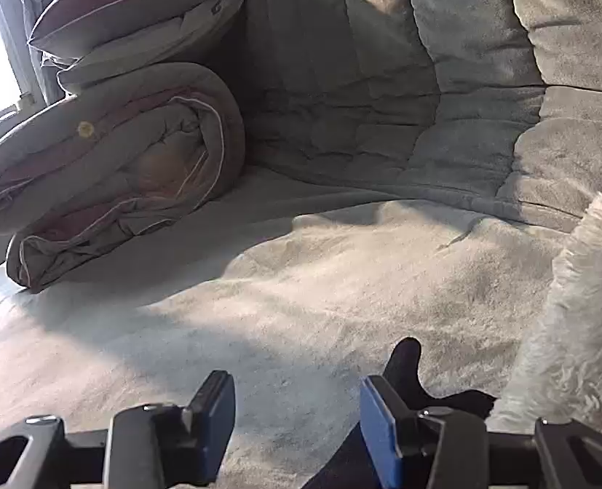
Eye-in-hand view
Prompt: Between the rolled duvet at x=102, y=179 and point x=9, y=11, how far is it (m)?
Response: 1.799 metres

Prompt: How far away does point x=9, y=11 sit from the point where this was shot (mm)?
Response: 2042 millimetres

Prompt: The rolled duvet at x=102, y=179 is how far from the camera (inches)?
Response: 34.5 inches

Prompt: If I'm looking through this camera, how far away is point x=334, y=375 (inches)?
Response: 11.9 inches

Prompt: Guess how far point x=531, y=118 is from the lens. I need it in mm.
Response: 375 millimetres

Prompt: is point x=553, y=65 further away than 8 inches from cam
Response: Yep

